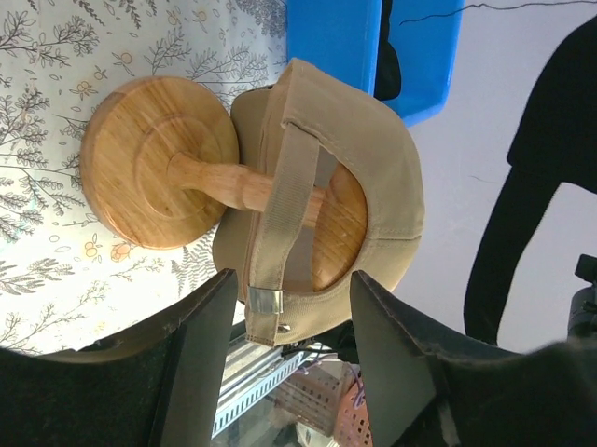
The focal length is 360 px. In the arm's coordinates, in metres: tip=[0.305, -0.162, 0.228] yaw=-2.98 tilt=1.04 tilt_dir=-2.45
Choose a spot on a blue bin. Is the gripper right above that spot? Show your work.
Blue bin: at (332, 33)
Spot straight below the gripper: (45, 183)
Gap right in the image ≈ 0.265 m
Gap up in the image ≈ 0.109 m
Image right, in the arm's axes = (cos(yaw), sin(yaw)) = (cos(-2.98), sin(-2.98)) = (-0.987, -0.161)
Image up, in the arm's axes = (-sin(yaw), cos(yaw)) = (0.161, -0.987)
Move = gap right × image right + gap up × image up = 0.265 × (-0.987, -0.161) + 0.109 × (0.161, -0.987) = (-0.244, -0.150) m
Target = tip + move = (0.305, -0.162) + (-0.244, -0.150) = (0.061, -0.312) m
Distance to move = √((-0.244)² + (-0.150)²) = 0.286 m
Lined up (within 0.02 m)? 0.286 ≥ 0.02, so no
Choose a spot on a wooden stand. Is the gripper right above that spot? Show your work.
Wooden stand: at (162, 174)
Spot straight below the gripper: (45, 183)
Gap right in the image ≈ 0.076 m
Gap up in the image ≈ -0.006 m (measured parallel to the ground, though from here the point appears above the landing spot)
Image right, in the arm's axes = (cos(yaw), sin(yaw)) = (cos(-2.98), sin(-2.98)) = (-0.987, -0.161)
Image up, in the arm's axes = (-sin(yaw), cos(yaw)) = (0.161, -0.987)
Move = gap right × image right + gap up × image up = 0.076 × (-0.987, -0.161) + (-0.006) × (0.161, -0.987) = (-0.076, -0.006) m
Target = tip + move = (0.305, -0.162) + (-0.076, -0.006) = (0.229, -0.168) m
Distance to move = √((-0.076)² + (-0.006)²) = 0.076 m
Lined up (within 0.02 m)? 0.076 ≥ 0.02, so no
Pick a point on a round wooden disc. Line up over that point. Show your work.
Round wooden disc: at (154, 118)
Spot straight below the gripper: (45, 183)
Gap right in the image ≈ 0.076 m
Gap up in the image ≈ 0.039 m
Image right, in the arm's axes = (cos(yaw), sin(yaw)) = (cos(-2.98), sin(-2.98)) = (-0.987, -0.161)
Image up, in the arm's axes = (-sin(yaw), cos(yaw)) = (0.161, -0.987)
Move = gap right × image right + gap up × image up = 0.076 × (-0.987, -0.161) + 0.039 × (0.161, -0.987) = (-0.069, -0.051) m
Target = tip + move = (0.305, -0.162) + (-0.069, -0.051) = (0.236, -0.213) m
Distance to move = √((-0.069)² + (-0.051)²) = 0.086 m
Lined up before moving (within 0.02 m)? 0.086 ≥ 0.02, so no
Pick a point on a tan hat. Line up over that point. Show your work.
Tan hat: at (310, 114)
Spot straight below the gripper: (45, 183)
Gap right in the image ≈ 0.047 m
Gap up in the image ≈ 0.057 m
Image right, in the arm's axes = (cos(yaw), sin(yaw)) = (cos(-2.98), sin(-2.98)) = (-0.987, -0.161)
Image up, in the arm's axes = (-sin(yaw), cos(yaw)) = (0.161, -0.987)
Move = gap right × image right + gap up × image up = 0.047 × (-0.987, -0.161) + 0.057 × (0.161, -0.987) = (-0.037, -0.064) m
Target = tip + move = (0.305, -0.162) + (-0.037, -0.064) = (0.268, -0.226) m
Distance to move = √((-0.037)² + (-0.064)²) = 0.074 m
Lined up before moving (within 0.02 m)? 0.074 ≥ 0.02, so no
